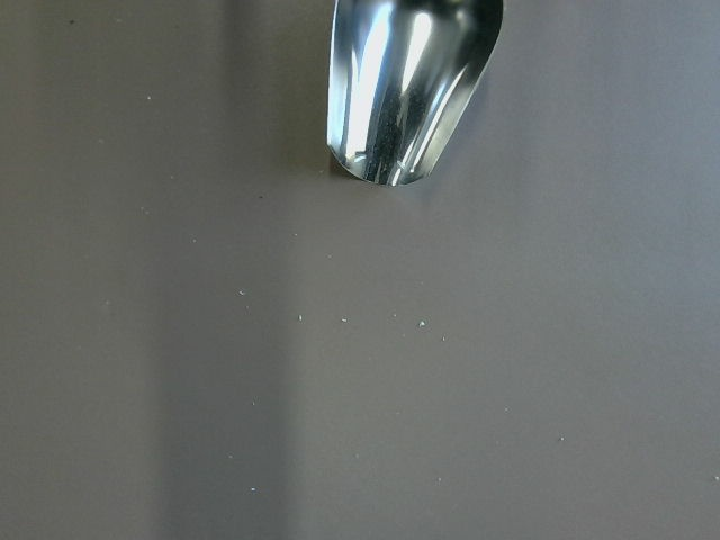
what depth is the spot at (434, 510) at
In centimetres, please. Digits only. 35.1
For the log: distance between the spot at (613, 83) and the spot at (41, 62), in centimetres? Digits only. 37.4
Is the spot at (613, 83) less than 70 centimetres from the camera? yes
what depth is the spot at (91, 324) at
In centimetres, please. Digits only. 34.6
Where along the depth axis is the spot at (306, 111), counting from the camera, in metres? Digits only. 0.340
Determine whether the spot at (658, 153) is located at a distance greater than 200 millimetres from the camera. yes
